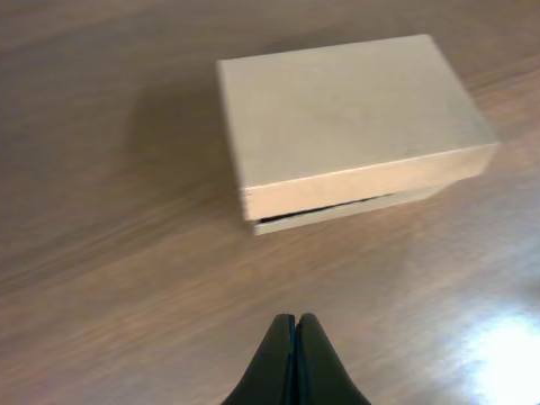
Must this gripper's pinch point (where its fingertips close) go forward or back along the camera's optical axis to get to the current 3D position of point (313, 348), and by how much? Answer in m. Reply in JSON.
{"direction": "back", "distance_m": 0.023}

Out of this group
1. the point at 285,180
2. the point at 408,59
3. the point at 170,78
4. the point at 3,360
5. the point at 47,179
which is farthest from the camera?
the point at 170,78

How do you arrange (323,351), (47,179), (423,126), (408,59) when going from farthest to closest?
(47,179), (408,59), (423,126), (323,351)

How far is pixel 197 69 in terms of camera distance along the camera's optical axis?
1.418 ft

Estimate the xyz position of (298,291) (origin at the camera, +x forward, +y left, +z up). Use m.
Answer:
(0.366, -0.030, -0.090)

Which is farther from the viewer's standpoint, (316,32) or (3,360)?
(316,32)

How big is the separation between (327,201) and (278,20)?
28.5 cm

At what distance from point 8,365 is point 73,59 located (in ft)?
1.058

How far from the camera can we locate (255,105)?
0.287 meters

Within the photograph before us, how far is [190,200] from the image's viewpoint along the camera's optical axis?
0.390 meters

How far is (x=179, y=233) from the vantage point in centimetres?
38.0

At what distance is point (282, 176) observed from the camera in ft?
0.826

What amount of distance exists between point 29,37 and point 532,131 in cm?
60.2

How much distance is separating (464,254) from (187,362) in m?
0.302

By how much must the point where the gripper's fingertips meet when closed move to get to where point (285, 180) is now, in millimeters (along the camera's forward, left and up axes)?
(155, -4, 49)

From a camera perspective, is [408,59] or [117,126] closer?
[408,59]

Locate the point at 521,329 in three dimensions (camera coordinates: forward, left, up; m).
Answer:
(0.356, -0.262, -0.132)

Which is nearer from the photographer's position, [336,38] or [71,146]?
[71,146]

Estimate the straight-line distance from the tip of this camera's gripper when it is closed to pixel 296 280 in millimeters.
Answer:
278

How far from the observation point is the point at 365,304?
363mm

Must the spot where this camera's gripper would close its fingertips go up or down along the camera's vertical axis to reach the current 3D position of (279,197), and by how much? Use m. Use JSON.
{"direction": "up", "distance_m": 0.037}

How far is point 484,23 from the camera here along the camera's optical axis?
0.456m

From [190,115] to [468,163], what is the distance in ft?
0.950

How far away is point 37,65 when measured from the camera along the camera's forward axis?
43.1cm

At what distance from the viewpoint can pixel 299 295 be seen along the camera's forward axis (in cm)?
36.5

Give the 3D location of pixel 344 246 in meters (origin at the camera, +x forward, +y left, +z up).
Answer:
(0.378, -0.079, -0.047)

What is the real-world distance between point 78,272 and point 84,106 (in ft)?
0.595
